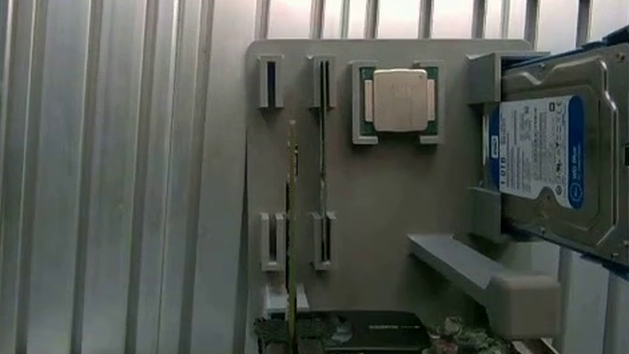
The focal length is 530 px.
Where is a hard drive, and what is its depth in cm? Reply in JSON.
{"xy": [578, 156], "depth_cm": 26.5}
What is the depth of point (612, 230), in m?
0.24
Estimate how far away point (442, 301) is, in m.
0.38
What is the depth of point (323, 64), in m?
0.35
